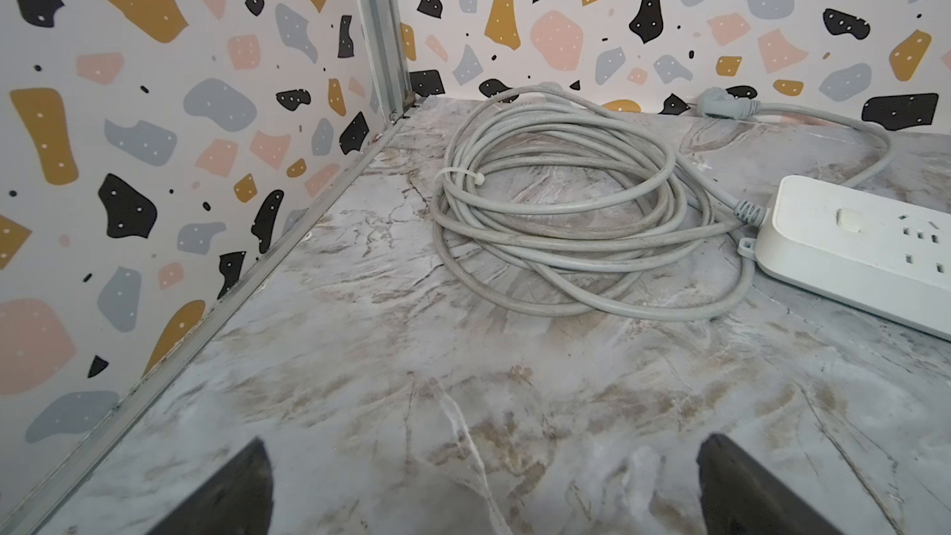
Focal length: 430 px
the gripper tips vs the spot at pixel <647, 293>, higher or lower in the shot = lower
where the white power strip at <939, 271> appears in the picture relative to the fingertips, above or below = above
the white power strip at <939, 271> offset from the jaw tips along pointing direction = 131 mm
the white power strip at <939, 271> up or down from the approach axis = down
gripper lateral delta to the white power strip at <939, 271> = right by 244 mm
